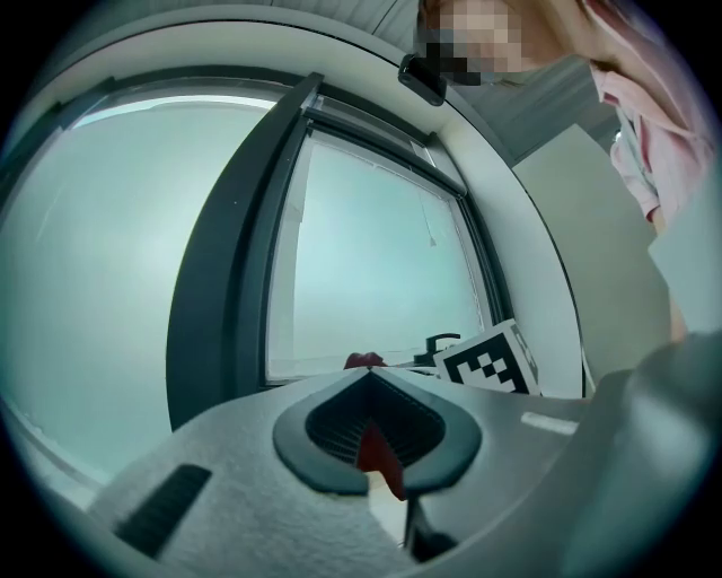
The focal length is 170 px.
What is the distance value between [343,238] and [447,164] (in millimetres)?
973

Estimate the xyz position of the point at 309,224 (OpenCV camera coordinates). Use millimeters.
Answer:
(-135, -156, 395)

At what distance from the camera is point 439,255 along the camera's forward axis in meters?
0.61

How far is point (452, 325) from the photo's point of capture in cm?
53.5

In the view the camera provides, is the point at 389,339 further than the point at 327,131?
No

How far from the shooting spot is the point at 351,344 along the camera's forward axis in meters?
0.36

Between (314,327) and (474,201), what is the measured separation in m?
0.95

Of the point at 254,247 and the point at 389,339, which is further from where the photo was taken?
the point at 389,339

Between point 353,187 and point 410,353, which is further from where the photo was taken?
point 353,187

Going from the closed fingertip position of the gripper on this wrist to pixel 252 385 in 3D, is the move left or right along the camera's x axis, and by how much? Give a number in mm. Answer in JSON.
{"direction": "left", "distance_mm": 159}

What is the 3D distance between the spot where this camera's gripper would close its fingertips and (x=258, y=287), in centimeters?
21.1

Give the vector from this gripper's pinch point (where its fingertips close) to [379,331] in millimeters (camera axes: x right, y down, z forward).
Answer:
(28, 52, 287)

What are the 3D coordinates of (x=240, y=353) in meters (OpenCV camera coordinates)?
(-0.166, 0.090, 0.192)

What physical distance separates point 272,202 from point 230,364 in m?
0.28

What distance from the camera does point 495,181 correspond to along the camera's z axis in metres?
0.65

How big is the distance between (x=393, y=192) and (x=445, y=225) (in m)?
0.30

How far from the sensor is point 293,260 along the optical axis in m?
0.35

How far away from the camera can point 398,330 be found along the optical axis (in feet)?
1.39

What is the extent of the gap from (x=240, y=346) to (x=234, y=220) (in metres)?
0.18

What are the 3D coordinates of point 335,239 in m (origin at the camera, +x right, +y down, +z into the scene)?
(-0.073, -0.120, 0.418)

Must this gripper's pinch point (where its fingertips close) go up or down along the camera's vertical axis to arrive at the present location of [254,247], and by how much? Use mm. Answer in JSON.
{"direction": "up", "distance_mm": 116}

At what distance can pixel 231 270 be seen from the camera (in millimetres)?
195

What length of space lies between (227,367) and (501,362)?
11.22 inches

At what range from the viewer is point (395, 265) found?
19.09 inches

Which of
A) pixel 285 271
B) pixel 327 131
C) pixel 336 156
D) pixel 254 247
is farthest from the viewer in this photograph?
pixel 336 156

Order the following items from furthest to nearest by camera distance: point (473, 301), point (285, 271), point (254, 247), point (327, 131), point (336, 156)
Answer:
point (473, 301)
point (336, 156)
point (327, 131)
point (285, 271)
point (254, 247)

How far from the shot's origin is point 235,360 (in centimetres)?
18.4
